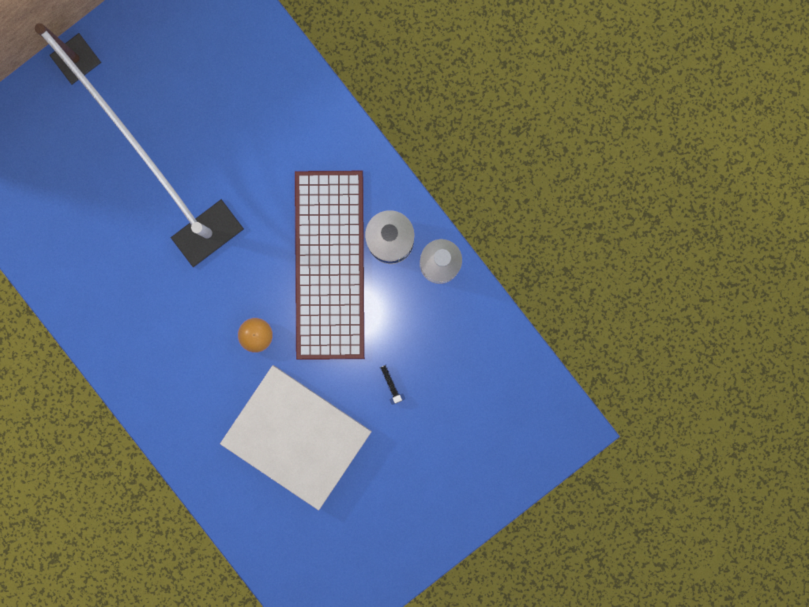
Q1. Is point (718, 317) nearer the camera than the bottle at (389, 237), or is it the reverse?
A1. The bottle at (389, 237), by the look of it.

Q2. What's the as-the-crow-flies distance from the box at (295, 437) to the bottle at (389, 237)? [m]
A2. approx 0.49 meters

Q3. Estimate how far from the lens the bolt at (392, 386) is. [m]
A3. Approximately 3.95 meters.

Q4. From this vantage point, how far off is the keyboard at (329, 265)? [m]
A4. Somewhere near 3.96 meters.

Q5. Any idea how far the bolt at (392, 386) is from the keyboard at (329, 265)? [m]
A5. Approximately 0.26 meters.

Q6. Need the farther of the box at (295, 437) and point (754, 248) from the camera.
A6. I think point (754, 248).

